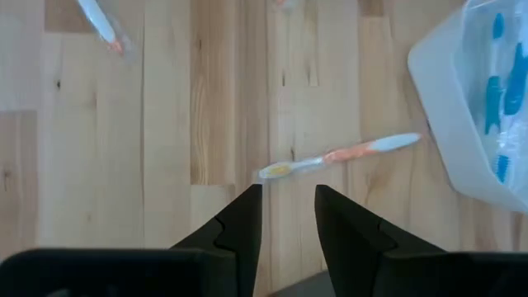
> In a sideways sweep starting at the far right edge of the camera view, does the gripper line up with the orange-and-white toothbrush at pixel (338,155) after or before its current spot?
before
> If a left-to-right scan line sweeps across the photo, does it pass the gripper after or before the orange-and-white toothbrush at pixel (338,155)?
before
